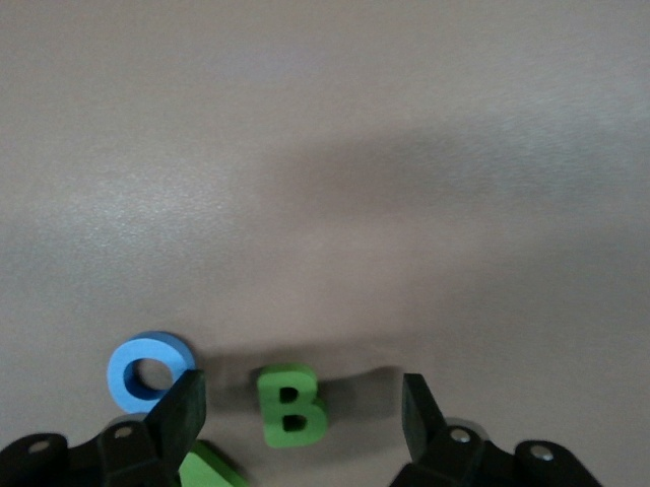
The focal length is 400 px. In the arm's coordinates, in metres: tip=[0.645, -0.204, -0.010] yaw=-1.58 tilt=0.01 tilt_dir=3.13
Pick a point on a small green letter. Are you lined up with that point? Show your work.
Small green letter: at (295, 415)
Where the gripper would land: (303, 396)
Gap right in the picture ≈ -0.003 m
Gap up in the picture ≈ -0.006 m
Picture right, in the arm's axes = (cos(yaw), sin(yaw)) = (cos(-1.58), sin(-1.58)) = (-0.009, -1.000)
Picture up, in the arm's axes = (-sin(yaw), cos(yaw)) = (1.000, -0.009)
Move = gap right × picture right + gap up × picture up = -0.003 × (-0.009, -1.000) + (-0.006) × (1.000, -0.009) = (-0.006, 0.003) m
Goal = tip + move = (0.645, -0.204) + (-0.006, 0.003) = (0.639, -0.201) m
Length of the move = √((-0.006)² + 0.003²) = 0.007 m
Lined up (within 0.02 m)? 0.007 < 0.02, so yes
